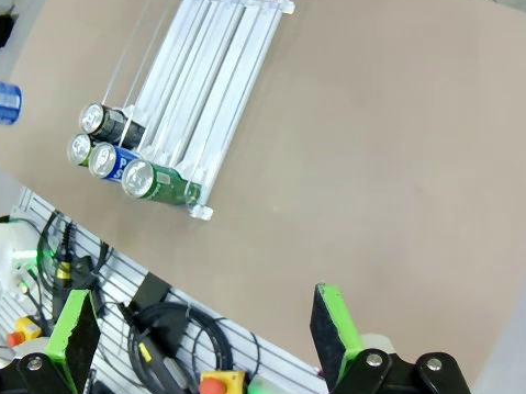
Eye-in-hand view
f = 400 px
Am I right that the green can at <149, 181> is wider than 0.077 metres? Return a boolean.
False
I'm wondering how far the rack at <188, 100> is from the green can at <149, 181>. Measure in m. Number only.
0.212
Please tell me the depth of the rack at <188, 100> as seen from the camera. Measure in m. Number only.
0.671
